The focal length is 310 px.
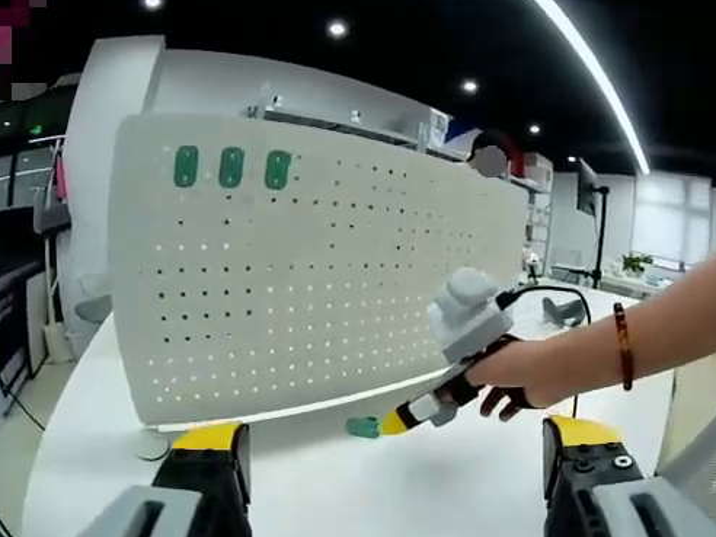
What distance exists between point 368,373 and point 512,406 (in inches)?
9.12

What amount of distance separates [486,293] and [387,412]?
0.820 ft

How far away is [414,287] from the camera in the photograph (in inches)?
18.04

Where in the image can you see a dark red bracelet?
[625,344]

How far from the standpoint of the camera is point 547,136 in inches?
156.96

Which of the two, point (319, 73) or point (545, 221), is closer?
point (319, 73)

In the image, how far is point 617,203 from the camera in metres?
4.109

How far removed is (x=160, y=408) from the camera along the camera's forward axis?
294mm

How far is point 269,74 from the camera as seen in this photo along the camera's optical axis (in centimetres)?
243.3

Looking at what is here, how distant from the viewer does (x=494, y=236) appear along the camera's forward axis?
21.20 inches

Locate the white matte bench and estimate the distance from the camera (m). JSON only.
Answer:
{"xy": [354, 507], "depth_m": 0.233}

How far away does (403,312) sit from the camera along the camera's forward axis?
0.457 metres

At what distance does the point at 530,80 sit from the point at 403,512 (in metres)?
3.953

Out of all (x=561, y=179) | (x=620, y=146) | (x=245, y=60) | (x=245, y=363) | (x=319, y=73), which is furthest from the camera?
(x=561, y=179)

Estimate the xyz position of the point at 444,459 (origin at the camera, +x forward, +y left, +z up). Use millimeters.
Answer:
(304, -98, -226)

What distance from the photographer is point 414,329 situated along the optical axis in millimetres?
474

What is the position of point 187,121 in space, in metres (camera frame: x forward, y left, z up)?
(0.265, 0.186, 0.156)

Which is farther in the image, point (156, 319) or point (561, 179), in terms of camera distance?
point (561, 179)

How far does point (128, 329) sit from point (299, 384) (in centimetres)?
23.2

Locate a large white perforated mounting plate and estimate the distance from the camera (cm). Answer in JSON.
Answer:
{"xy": [310, 267], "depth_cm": 37.5}
